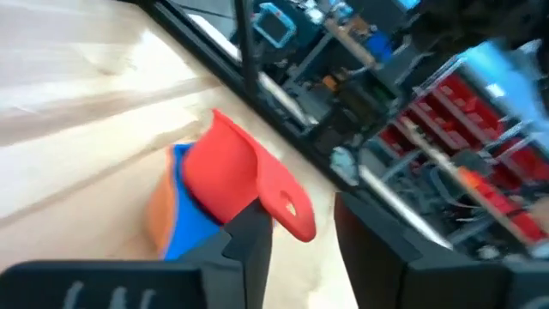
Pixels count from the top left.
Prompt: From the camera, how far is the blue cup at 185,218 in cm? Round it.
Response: 15 cm.

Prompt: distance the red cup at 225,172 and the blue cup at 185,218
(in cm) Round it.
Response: 3 cm.

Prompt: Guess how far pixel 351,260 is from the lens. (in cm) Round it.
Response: 9 cm.

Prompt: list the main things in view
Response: red, blue and orange cup-like pieces, wooden tabletop, black gripper, dark frame, blurry cluttered room

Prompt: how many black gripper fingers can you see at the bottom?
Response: there are two black gripper fingers.

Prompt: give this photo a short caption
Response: gripper reaching for colourful nested pieces

